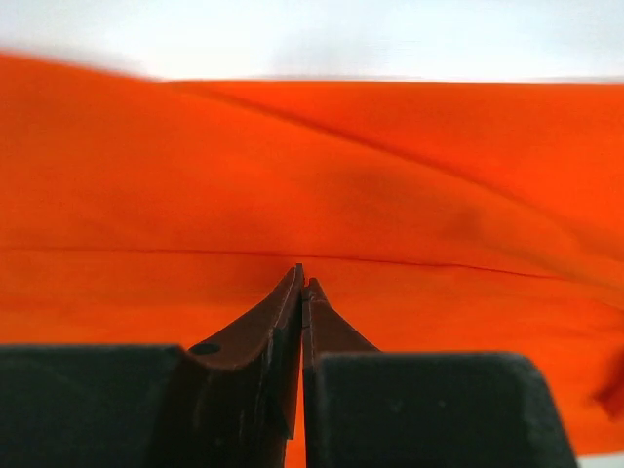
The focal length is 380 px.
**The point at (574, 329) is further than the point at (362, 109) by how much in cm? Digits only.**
3.6

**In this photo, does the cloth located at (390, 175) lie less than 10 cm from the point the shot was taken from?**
no

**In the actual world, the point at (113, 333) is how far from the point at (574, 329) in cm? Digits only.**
22.6

